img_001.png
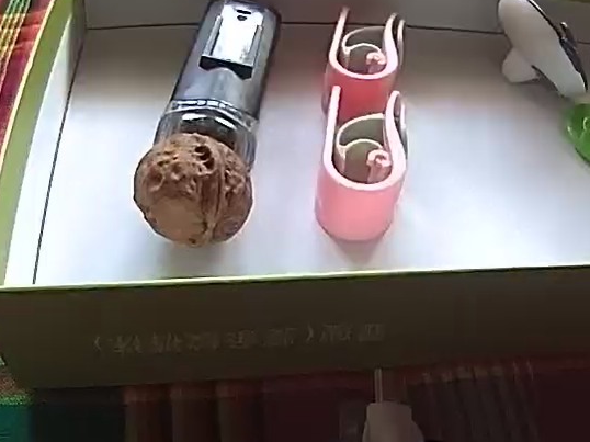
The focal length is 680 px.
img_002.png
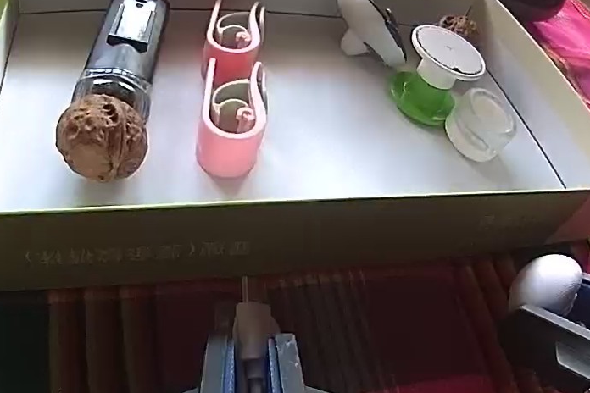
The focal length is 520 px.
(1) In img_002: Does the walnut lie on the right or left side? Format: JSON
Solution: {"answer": "left"}
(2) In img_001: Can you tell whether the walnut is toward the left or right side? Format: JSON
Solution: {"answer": "left"}
